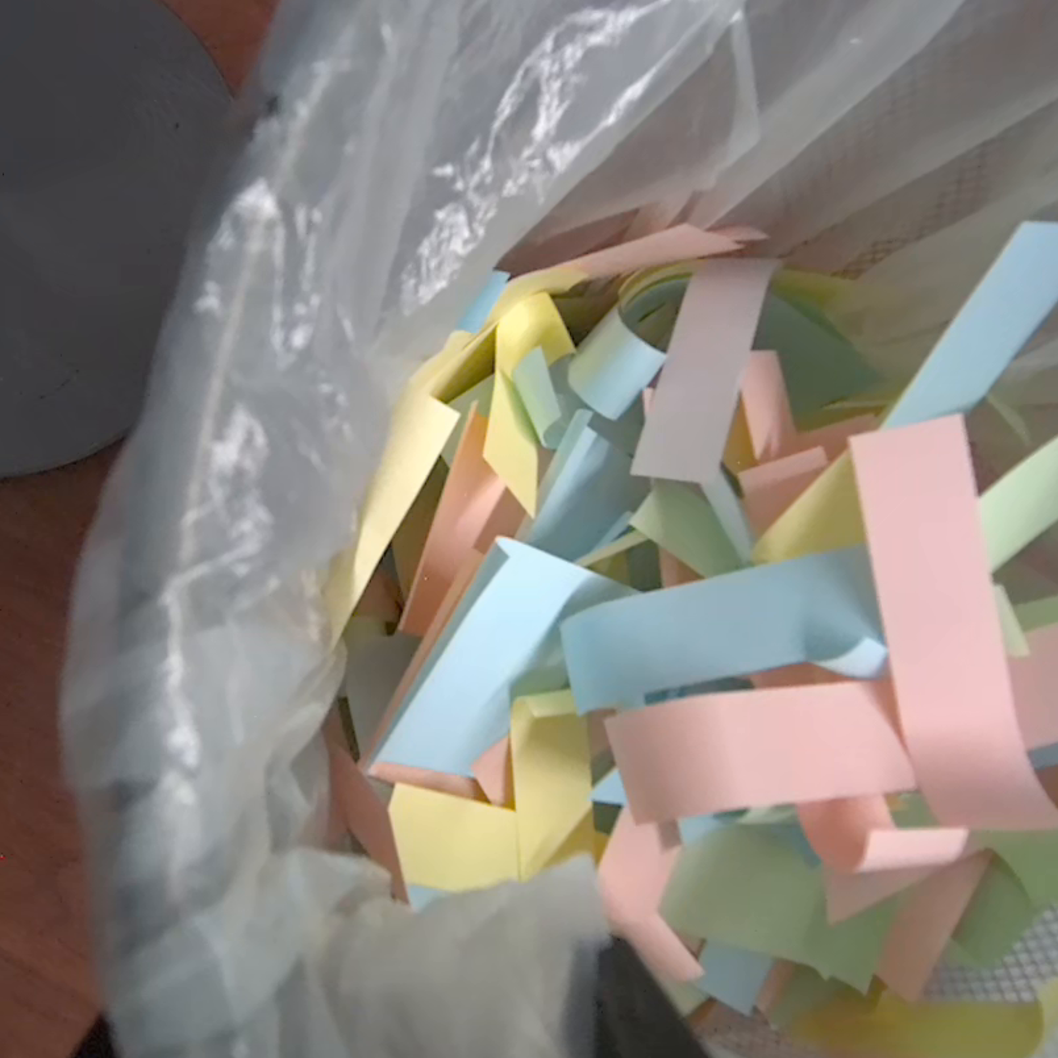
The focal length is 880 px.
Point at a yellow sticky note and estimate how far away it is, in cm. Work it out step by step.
Location: (453, 834)
Edge pixels: (395, 837), (516, 837)
Apparent size = 516 − 395 = 121 px
Physical size ≈ 2.8 cm
Depth = focal length × physical size / apparent size = 880 × 2.8 / 121 = 20.4 cm
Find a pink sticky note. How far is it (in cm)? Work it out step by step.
Location: (979, 786)
Edge pixels: (890, 649), (997, 621)
Apparent size = √((997 − 890)² + (649 − 621)²) = 111 px
Physical size ≈ 1.9 cm
Depth = focal length × physical size / apparent size = 880 × 1.9 / 111 = 15.1 cm
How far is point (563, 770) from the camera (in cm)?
20.0
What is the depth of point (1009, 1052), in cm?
19.0
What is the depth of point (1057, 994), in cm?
18.9
